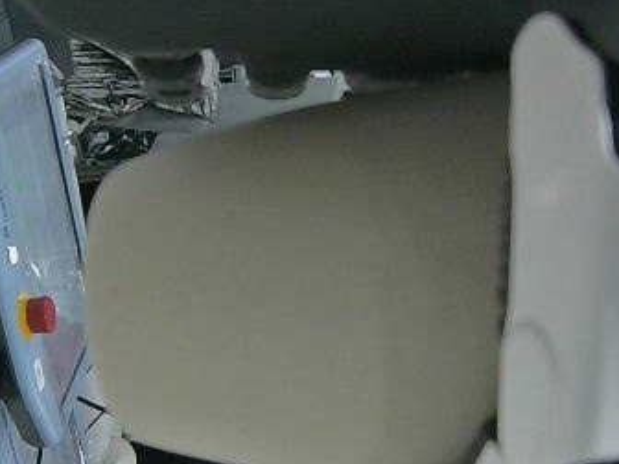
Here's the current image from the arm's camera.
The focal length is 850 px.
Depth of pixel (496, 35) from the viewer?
Around 99 mm
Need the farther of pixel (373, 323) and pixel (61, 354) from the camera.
Pixel (61, 354)
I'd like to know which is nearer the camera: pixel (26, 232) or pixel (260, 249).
Pixel (260, 249)
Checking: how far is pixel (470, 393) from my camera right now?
Around 106 mm
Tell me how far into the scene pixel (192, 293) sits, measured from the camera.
Around 116 mm
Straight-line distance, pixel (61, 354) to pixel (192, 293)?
Around 636 mm
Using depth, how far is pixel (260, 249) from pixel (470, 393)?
Around 33 mm
